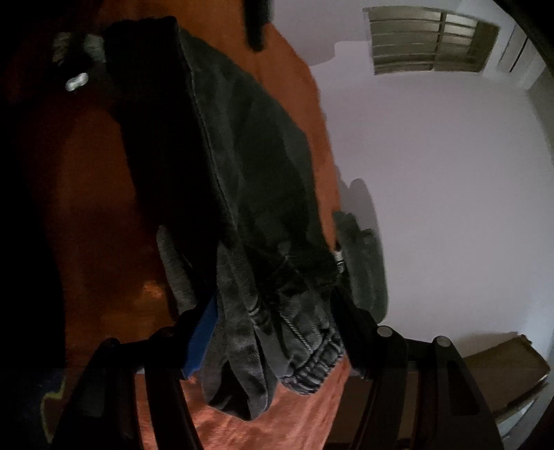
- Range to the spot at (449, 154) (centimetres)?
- 67.1 centimetres.
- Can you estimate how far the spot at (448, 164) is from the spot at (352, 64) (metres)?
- 0.709 metres.
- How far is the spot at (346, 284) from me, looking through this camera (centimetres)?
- 56.8 centimetres.
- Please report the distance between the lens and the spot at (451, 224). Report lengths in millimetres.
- 700 millimetres.
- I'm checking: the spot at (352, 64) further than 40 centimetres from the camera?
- Yes.
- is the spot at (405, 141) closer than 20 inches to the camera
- No.
